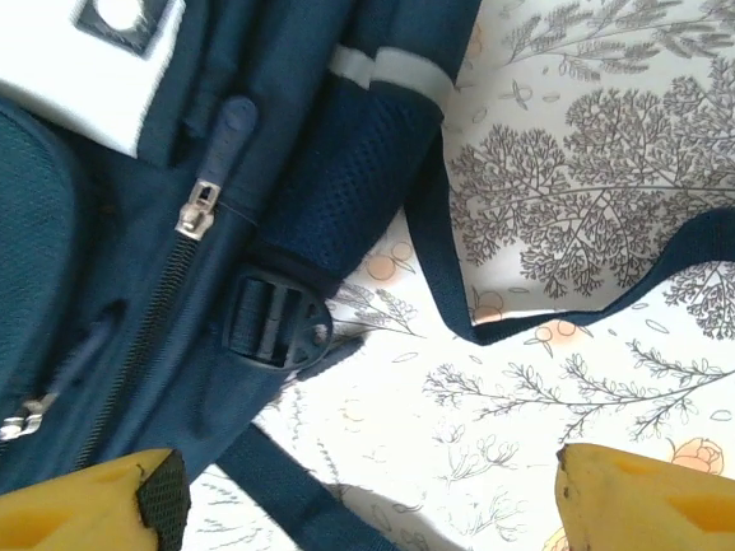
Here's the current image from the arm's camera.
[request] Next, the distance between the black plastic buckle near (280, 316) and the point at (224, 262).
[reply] About 2.6 cm
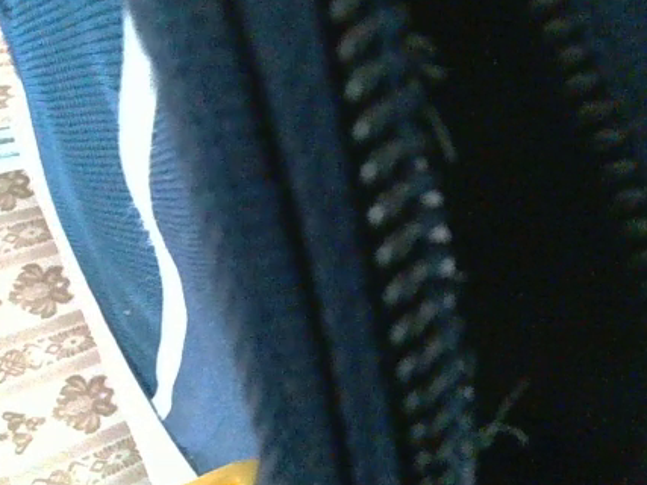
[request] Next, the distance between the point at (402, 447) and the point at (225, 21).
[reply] About 3.9 cm
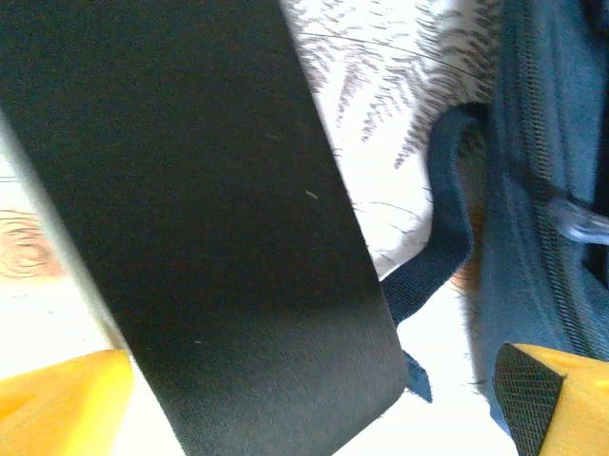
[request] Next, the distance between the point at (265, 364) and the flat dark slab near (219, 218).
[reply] About 4.4 cm
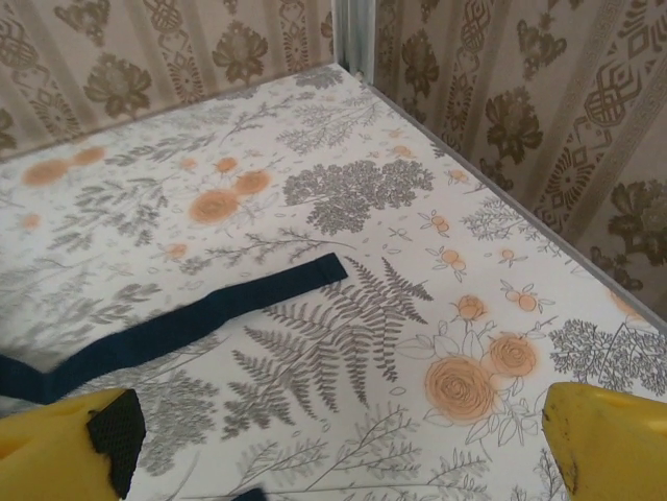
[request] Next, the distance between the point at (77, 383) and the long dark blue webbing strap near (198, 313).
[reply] About 7.9 cm
